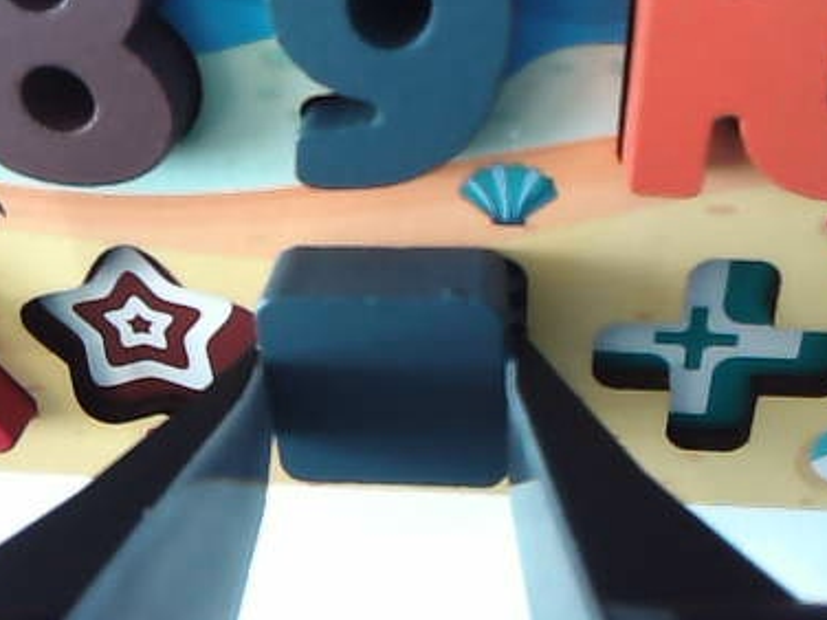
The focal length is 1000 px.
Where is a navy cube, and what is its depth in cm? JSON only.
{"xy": [390, 359], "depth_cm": 12.0}
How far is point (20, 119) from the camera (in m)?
0.122
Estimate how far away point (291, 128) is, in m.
0.129
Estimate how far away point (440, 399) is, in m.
0.122
